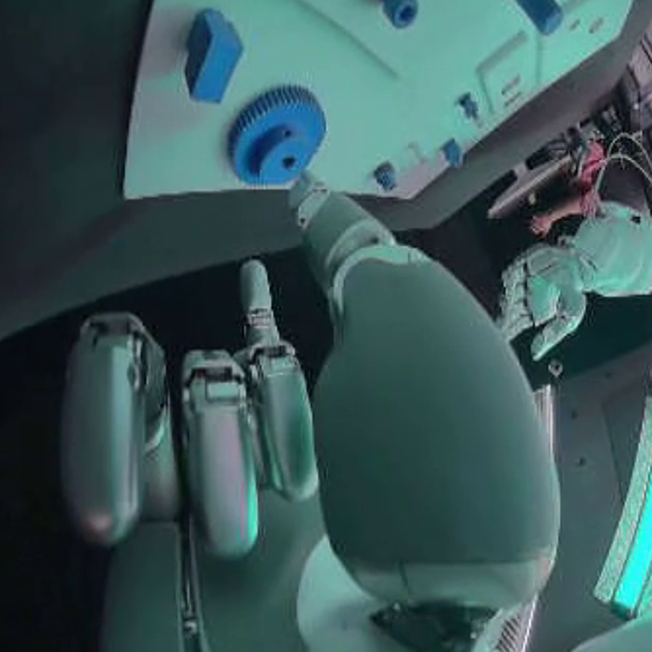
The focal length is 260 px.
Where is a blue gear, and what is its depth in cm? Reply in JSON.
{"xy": [272, 141], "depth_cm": 12.8}
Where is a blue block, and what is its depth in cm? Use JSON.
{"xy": [213, 47], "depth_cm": 6.2}
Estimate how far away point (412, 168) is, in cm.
29.3
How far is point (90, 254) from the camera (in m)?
0.138
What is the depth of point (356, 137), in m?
0.187
